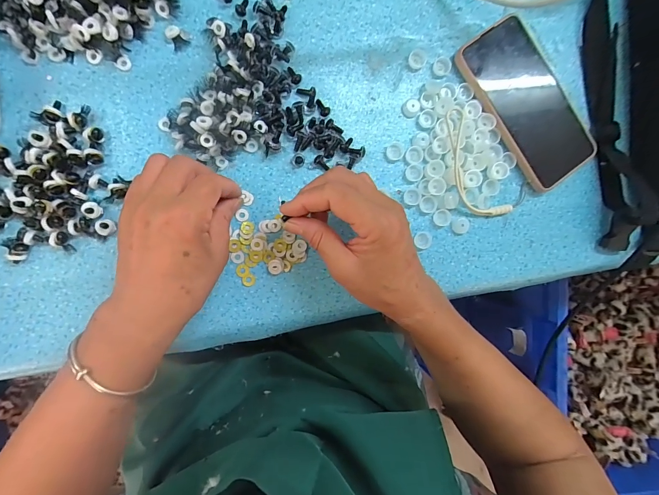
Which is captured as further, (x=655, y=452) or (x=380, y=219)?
(x=655, y=452)

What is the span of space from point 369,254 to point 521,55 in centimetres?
26.2

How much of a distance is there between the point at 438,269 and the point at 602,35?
10.95 inches

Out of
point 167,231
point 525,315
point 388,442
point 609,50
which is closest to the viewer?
point 167,231

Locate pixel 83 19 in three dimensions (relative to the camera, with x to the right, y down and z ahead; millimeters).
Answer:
(-195, -181, 266)

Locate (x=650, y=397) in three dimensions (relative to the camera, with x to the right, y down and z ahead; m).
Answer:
(0.712, 0.332, 0.745)

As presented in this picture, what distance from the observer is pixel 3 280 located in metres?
0.275

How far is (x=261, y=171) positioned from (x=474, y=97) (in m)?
0.219

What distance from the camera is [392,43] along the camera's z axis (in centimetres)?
32.0

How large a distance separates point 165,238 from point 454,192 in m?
0.258

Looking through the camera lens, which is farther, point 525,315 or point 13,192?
point 525,315

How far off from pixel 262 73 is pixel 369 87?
0.100 meters

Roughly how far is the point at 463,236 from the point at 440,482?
0.212 m

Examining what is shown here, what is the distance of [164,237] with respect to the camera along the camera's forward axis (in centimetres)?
21.7

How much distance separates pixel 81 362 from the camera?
221mm

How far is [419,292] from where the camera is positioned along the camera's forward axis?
254mm

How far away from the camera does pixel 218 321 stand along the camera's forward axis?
0.994ft

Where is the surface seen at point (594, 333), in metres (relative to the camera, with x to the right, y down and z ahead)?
(0.537, 0.174, 0.679)

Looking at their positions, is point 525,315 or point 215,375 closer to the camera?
point 215,375

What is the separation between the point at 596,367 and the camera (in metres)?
0.669

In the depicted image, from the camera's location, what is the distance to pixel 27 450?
0.719ft

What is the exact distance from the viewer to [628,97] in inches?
13.63

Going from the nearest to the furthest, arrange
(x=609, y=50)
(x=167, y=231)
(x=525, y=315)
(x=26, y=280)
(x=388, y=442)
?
(x=167, y=231)
(x=388, y=442)
(x=26, y=280)
(x=609, y=50)
(x=525, y=315)
